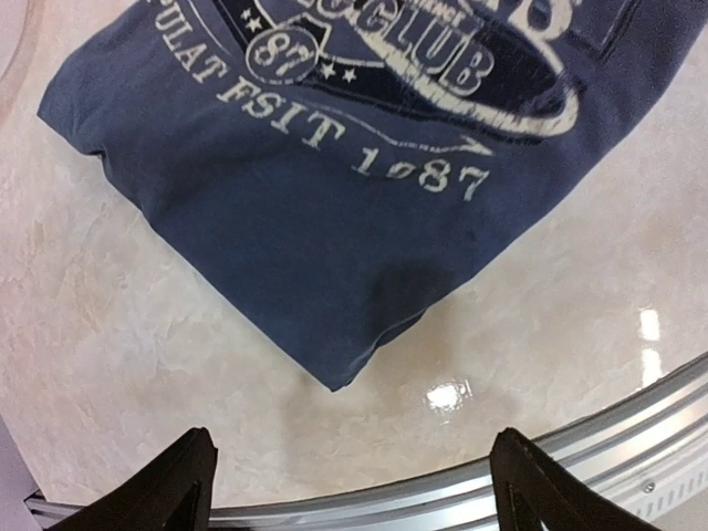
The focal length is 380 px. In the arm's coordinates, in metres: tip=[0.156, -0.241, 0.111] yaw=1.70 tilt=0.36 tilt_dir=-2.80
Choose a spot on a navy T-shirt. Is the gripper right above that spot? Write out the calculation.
Navy T-shirt: pixel (340, 155)
Where the gripper would land: (367, 348)
Gap right in the image ≈ -0.014 m
Gap up in the image ≈ 0.096 m
Image right, in the arm's axes = (cos(yaw), sin(yaw)) = (cos(1.70), sin(1.70)) = (-0.129, 0.992)
Image up, in the arm's axes = (-sin(yaw), cos(yaw)) = (-0.992, -0.129)
Move = gap right × image right + gap up × image up = -0.014 × (-0.129, 0.992) + 0.096 × (-0.992, -0.129) = (-0.093, -0.026) m
New position = tip + move = (0.156, -0.241) + (-0.093, -0.026) = (0.063, -0.267) m
Length of the move = √((-0.093)² + (-0.026)²) = 0.097 m
Lined up (within 0.02 m)? 0.097 ≥ 0.02, so no
